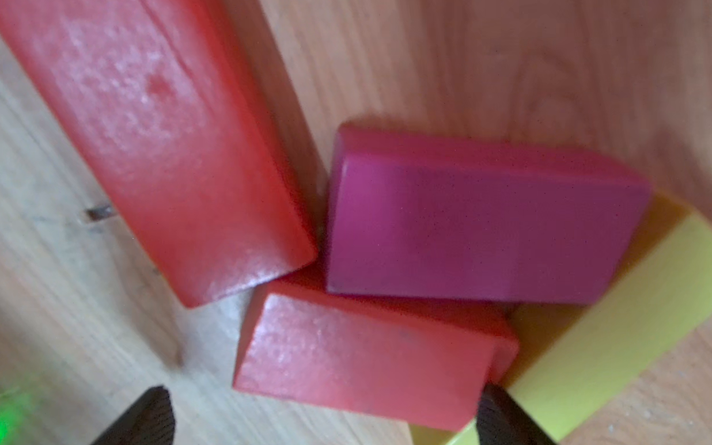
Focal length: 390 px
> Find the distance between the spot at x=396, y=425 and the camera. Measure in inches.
about 4.9 inches
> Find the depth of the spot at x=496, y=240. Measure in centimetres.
about 8.1 centimetres
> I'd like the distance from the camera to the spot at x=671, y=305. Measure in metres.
about 0.098 metres
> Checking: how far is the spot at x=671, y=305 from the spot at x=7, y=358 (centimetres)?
about 15.9 centimetres
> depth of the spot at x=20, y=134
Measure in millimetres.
about 67 millimetres
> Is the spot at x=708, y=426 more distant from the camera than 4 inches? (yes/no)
yes
